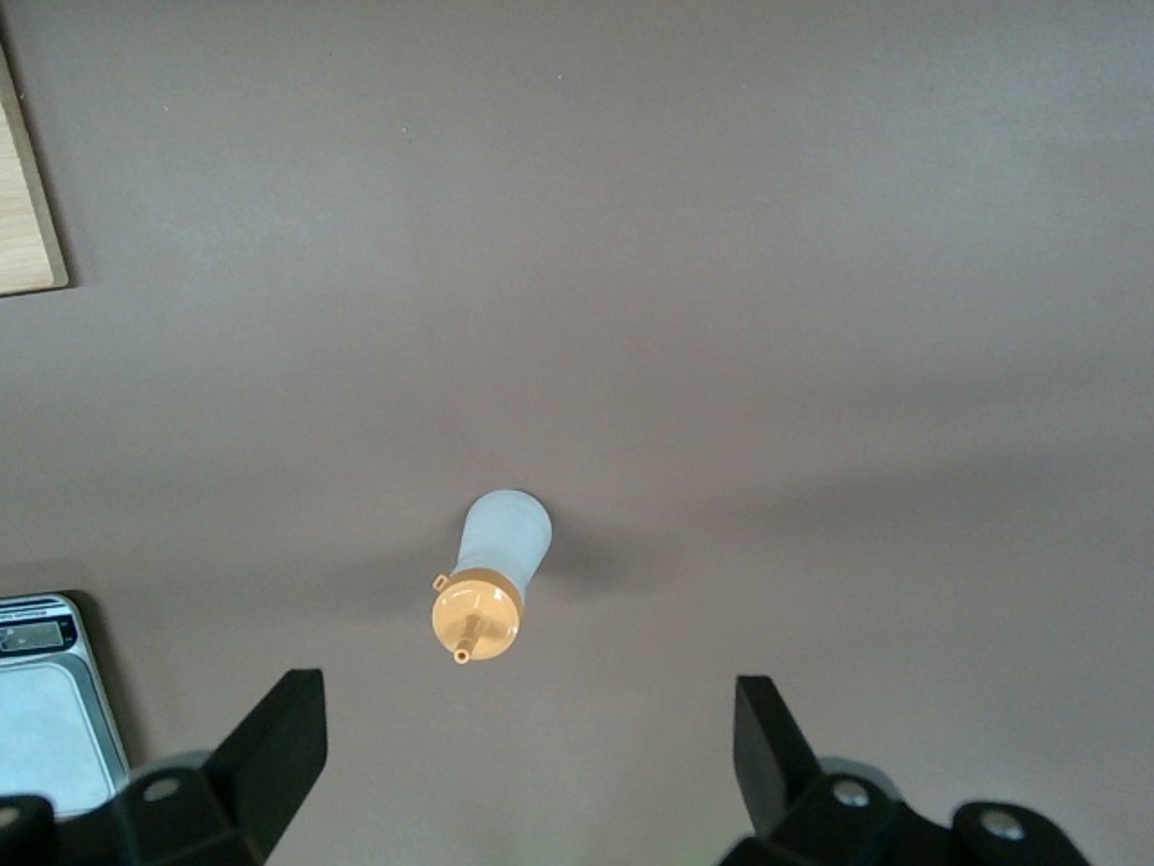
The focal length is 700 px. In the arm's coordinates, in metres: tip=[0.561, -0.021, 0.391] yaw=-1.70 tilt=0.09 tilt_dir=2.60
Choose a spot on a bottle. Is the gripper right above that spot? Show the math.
Bottle: at (491, 581)
Where the gripper would land: (581, 411)
Gap right in the picture ≈ -0.050 m
Gap up in the picture ≈ -0.078 m
Picture right, in the arm's axes = (cos(yaw), sin(yaw)) = (cos(-1.70), sin(-1.70)) = (-0.129, -0.992)
Picture up, in the arm's axes = (-sin(yaw), cos(yaw)) = (0.992, -0.129)
Move = gap right · picture right + gap up · picture up = -0.050 · (-0.129, -0.992) + (-0.078) · (0.992, -0.129) = (-0.071, 0.060) m
Goal = tip + move = (0.561, -0.021) + (-0.071, 0.060) = (0.490, 0.039) m
Length of the move = √((-0.071)² + 0.060²) = 0.093 m
Lined up (within 0.02 m)? 0.093 ≥ 0.02, so no
